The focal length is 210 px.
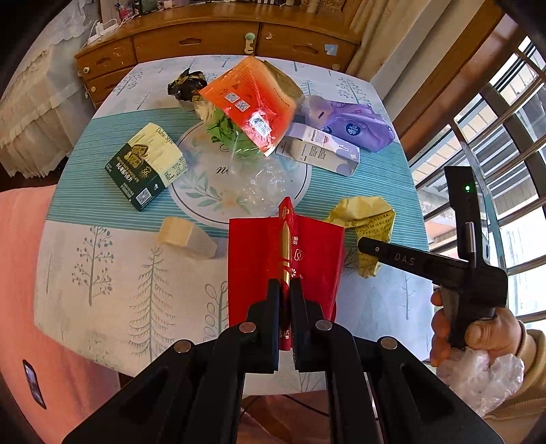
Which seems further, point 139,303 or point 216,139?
point 216,139

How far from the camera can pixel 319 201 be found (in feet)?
0.89

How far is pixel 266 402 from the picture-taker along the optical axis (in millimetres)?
180

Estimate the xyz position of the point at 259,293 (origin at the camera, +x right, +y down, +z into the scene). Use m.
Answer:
(-0.011, 0.037, 0.123)

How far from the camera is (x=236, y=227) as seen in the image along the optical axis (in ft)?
0.43

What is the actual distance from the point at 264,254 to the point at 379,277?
0.633 ft

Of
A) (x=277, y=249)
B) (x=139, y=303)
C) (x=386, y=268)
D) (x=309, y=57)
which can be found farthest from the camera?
(x=309, y=57)

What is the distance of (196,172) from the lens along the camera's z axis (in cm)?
25.5

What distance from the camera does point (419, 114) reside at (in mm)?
446

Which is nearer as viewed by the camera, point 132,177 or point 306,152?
point 132,177

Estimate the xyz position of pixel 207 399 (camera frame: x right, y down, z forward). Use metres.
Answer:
(-0.018, 0.043, 0.038)

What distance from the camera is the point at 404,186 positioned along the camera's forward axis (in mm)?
310

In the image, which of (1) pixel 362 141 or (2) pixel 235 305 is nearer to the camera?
(2) pixel 235 305

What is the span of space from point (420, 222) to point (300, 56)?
2.253 ft

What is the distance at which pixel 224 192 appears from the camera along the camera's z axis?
252mm

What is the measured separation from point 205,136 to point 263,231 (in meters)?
0.23

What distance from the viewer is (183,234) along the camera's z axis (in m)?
0.17

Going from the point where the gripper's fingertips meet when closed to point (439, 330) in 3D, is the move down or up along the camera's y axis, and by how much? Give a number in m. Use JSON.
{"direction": "down", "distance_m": 0.052}

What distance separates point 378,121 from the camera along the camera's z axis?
266 millimetres

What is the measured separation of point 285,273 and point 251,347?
50 mm

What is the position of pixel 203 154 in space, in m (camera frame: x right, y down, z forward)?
(-0.104, -0.107, 0.266)

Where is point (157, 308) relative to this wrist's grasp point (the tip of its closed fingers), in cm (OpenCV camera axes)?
(-13.3, 5.1, 6.3)

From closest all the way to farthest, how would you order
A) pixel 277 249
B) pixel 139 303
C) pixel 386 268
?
1. pixel 277 249
2. pixel 139 303
3. pixel 386 268

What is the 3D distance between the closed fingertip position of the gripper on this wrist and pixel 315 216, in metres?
0.15

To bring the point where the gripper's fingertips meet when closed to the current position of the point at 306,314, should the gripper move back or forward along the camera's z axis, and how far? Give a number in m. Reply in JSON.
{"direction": "back", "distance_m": 0.049}

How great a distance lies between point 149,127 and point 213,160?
0.11m

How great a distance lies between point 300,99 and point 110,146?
0.32 meters
